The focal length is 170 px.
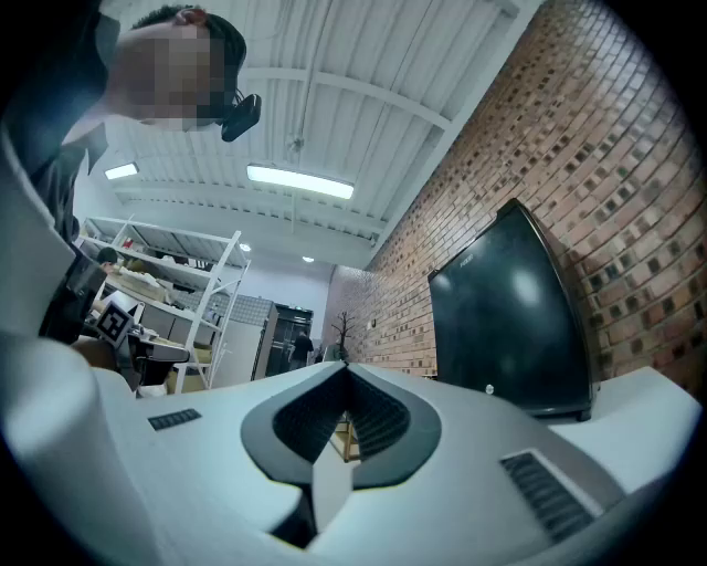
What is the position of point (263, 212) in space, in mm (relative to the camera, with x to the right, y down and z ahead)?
(-1465, -1131, 2471)

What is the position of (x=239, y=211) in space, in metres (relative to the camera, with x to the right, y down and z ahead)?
(-1.928, -1.186, 2.424)

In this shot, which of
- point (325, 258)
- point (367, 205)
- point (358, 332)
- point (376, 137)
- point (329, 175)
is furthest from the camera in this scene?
point (325, 258)

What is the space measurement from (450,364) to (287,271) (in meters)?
6.753

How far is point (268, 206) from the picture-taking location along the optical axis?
2152 mm

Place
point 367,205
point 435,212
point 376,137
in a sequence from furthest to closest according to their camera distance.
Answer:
point 367,205
point 376,137
point 435,212

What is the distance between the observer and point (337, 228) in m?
2.679

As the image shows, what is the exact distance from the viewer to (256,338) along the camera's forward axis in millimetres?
2614

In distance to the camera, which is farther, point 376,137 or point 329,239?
point 329,239

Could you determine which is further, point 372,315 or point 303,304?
point 303,304

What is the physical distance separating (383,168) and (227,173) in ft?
7.147

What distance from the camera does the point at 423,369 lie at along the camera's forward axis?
3.319 feet

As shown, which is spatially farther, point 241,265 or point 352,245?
point 352,245

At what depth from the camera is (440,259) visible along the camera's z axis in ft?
3.630

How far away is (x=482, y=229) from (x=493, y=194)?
220mm

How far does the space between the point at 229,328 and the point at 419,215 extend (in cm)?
342.3

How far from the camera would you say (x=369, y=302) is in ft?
7.606

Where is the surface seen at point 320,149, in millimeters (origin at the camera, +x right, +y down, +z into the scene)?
(-354, -1505, 1611)

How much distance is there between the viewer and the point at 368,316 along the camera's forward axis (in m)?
2.250

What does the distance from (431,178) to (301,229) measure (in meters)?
1.999

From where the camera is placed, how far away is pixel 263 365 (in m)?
2.931

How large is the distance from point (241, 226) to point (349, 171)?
6.254 ft

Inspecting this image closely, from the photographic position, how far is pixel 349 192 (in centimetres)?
167.5
